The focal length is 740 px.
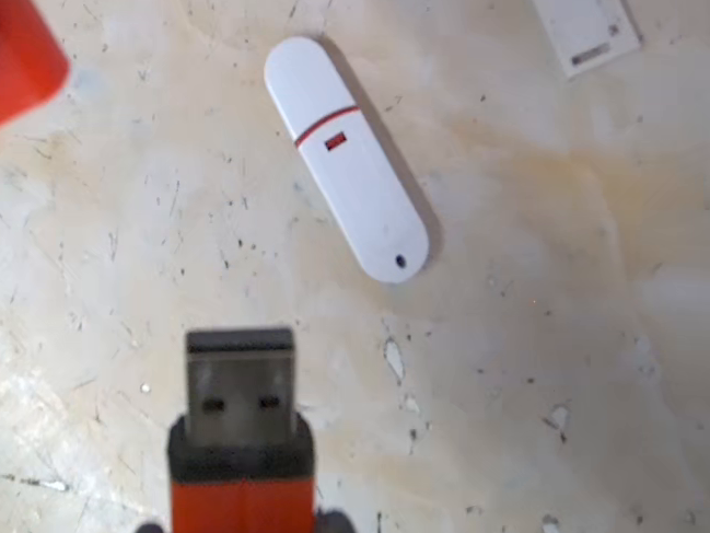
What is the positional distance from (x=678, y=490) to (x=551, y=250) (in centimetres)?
5.8

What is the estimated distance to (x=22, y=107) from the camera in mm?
61

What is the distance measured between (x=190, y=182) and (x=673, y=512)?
0.133m

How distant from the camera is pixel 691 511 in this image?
194 mm

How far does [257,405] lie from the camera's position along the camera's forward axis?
3.50 inches

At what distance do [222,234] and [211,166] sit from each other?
0.053 ft

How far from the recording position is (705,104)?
19.0 cm

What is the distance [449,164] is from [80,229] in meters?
0.094

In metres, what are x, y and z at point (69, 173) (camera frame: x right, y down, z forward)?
(-0.074, -0.022, 0.178)

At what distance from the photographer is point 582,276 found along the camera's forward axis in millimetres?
190

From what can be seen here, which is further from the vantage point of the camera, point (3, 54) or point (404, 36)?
point (404, 36)

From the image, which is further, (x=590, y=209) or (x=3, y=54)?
(x=590, y=209)

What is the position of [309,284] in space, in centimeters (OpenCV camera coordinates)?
(-1.3, 0.3, 18.5)

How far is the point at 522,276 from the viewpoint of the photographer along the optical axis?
189mm

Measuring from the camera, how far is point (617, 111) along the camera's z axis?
188 mm

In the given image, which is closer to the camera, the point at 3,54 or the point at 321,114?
the point at 3,54

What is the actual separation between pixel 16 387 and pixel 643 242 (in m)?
0.157

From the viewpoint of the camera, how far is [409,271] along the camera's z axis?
185mm

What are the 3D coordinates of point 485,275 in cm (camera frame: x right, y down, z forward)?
(3.0, 0.0, 18.8)

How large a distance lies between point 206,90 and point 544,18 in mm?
83

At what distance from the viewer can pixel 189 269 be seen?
0.182 metres
